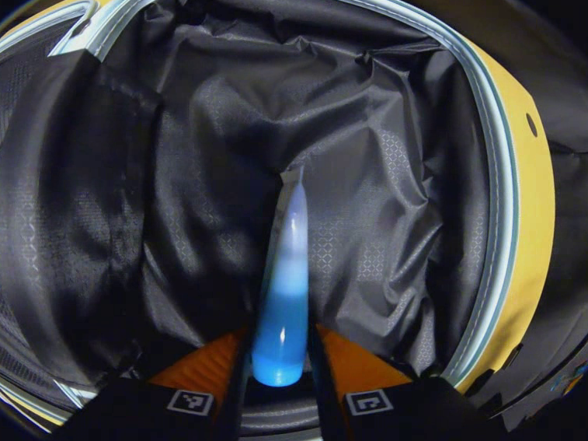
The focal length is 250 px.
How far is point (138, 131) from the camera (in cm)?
9.2
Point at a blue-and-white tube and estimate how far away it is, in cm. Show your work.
Position in the image: (287, 286)
Edge pixels: (265, 275), (308, 282)
Apparent span = sqrt((308 - 265)**2 + (282 - 275)**2) = 44 px
True span ~ 2.0 cm
Depth = focal length * true span / apparent span = 250 * 2.0 / 44 = 11.4 cm
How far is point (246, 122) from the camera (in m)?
0.120
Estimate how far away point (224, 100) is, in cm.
11.5
